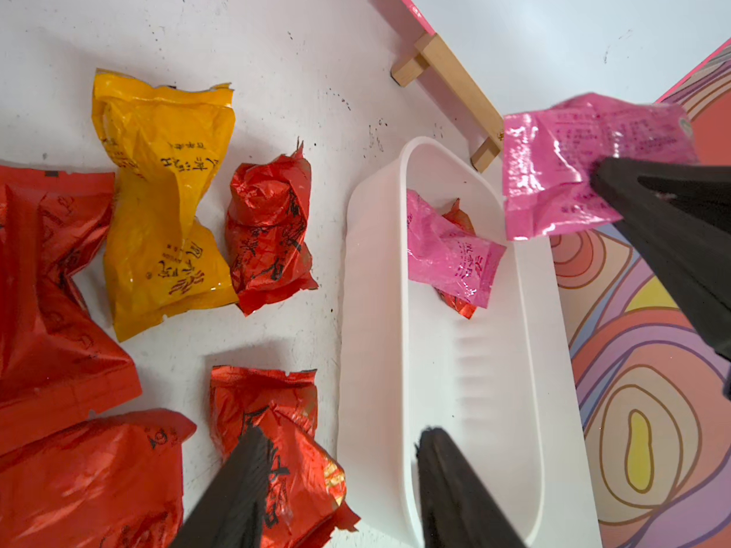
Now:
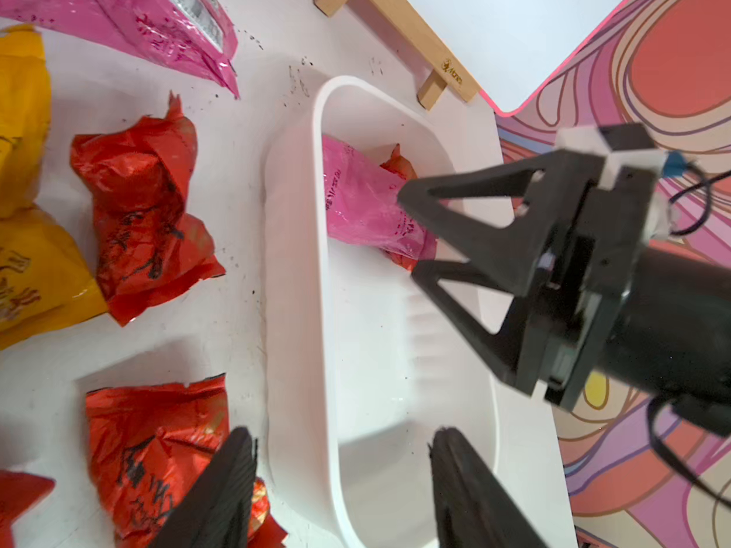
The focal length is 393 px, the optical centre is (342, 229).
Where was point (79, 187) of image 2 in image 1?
[220, 205]
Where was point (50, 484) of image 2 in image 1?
[194, 427]
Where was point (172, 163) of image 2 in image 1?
[298, 191]
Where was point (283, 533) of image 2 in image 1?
[356, 518]
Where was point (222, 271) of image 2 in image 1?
[315, 286]
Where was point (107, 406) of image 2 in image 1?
[226, 380]
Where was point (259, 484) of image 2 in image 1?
[339, 470]
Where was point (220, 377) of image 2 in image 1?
[312, 372]
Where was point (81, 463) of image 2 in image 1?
[200, 426]
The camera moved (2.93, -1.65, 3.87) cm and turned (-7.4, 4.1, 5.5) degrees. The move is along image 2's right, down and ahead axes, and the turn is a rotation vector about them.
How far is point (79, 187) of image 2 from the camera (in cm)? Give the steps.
In image 1: (220, 205)
Lens distortion: small
Corrected for the turn = (220, 205) rotated by (7.4, -4.1, -5.5) degrees = (182, 166)
Parallax in x = 182 - 79 = 103 px
Pixels from centre = 182 - 342 = -160 px
Depth = (focal length * move right - pixels from centre * move ahead) / parallax = (393 * 2.93 - (-160) * 3.87) / 103 = (1151.49 - (-619.2)) / 103 = 1770.69 / 103 = 17.2 cm
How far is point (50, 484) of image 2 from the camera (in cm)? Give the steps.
In image 1: (194, 427)
Lens distortion: small, but non-square pixels can throw off triangulation
Estimated depth ≈ 12.8 cm
